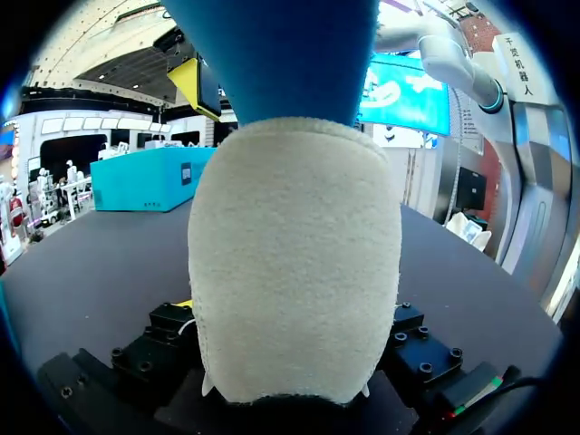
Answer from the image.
Question: Depth reading at the surface at (153, 143), in millimeters? No need to be exact. Don't use digits.
Answer: Four thousand nine hundred fifteen millimetres

Question: Which is the closer of the two, the surface at (167, 268) or the surface at (414, 323)?
Answer: The surface at (414, 323)

Question: Along the viewing direction, how far away is the surface at (130, 256), in millimeters? No need to be exact. Don't use digits.
Answer: One hundred eighty-six millimetres

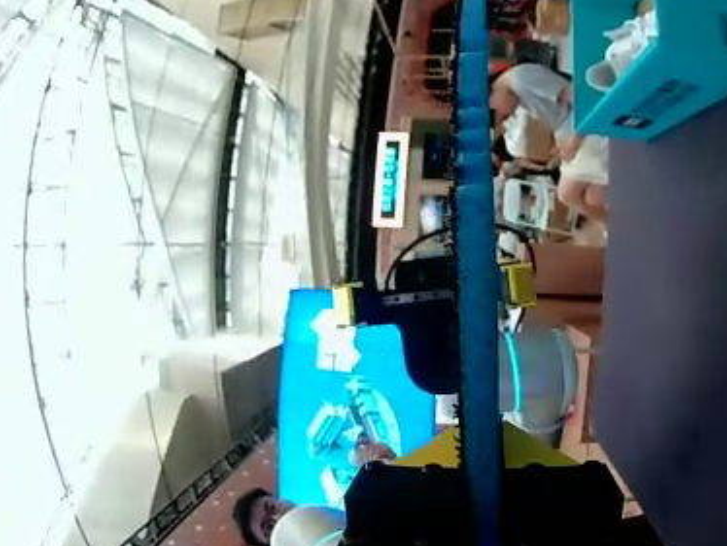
Question: Depth reading at the surface at (144, 170), in millimeters? No need to be exact. Don't use digits.
Answer: Four thousand eight hundred fourteen millimetres

Question: Which is the closer of the two, the surface at (685, 70) or the surface at (702, 105)?
Answer: The surface at (685, 70)

Question: Along the viewing direction, how far away is the surface at (364, 115), in millimeters? No need to be exact. Don't use digits.
Answer: Seven thousand four hundred forty-three millimetres

